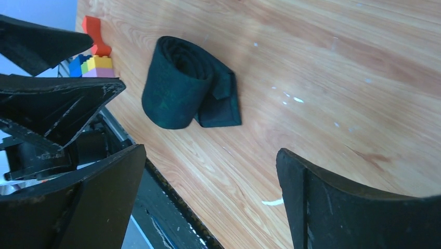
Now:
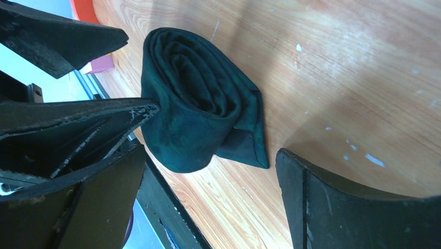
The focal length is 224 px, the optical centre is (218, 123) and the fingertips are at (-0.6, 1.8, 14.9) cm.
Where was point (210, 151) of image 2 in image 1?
[191, 108]
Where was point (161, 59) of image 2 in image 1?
[167, 53]
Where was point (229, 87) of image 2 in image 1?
[209, 70]
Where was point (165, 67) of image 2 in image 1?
[168, 57]
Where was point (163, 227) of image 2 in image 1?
[149, 217]
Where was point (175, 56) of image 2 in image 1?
[176, 55]
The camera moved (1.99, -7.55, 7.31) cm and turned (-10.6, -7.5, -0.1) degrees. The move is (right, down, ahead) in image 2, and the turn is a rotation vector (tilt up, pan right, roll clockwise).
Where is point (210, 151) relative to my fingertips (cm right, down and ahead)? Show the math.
In image 1: (191, 108)
Lens distortion: small
Corrected for the turn = (191, 108) rotated by (10.6, 7.5, 0.1) degrees = (220, 66)
Shift in y = 66 - 151 = -85 px
Pixels from centre = 66 - 123 = -57 px
Depth = (focal length × move down - pixels from centre × move ahead) / shift = (224 × (-7.55) - (-57) × 7.31) / (-85) = (-1691.2 - (-416.67)) / (-85) = -1274.53 / (-85) = 15.0 cm
Right of the camera = (x - centre x) × depth / focal length = (210 - 218) × 15.0 / 224 = -0.5 cm
Down from the camera = (y - centre y) × depth / focal length = (151 - 123) × 15.0 / 224 = 1.9 cm
Offset = (right, down, depth) - fingertips = (-0.5, 1.9, 15.0) - (-0.6, 1.8, 14.9) = (0.1, 0.1, 0.1) cm
Between the fingers? yes
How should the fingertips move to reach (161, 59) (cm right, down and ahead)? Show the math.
In image 1: (167, 53)
Lens distortion: small
Corrected for the turn = (167, 53) rotated by (10.6, 7.5, 0.1) degrees = (195, 6)
Shift in y = 6 - 59 = -53 px
Pixels from centre = 6 - 123 = -117 px
Depth = (focal length × move down - pixels from centre × move ahead) / shift = (224 × (-7.55) - (-117) × 7.31) / (-53) = (-1691.2 - (-855.27)) / (-53) = -835.93 / (-53) = 15.8 cm
Right of the camera = (x - centre x) × depth / focal length = (161 - 218) × 15.8 / 224 = -4.0 cm
Down from the camera = (y - centre y) × depth / focal length = (59 - 123) × 15.8 / 224 = -4.5 cm
Offset = (right, down, depth) - fingertips = (-4.0, -4.5, 15.8) - (-0.6, 1.8, 14.9) = (-3.4, -6.3, 0.9) cm
Between the fingers? no
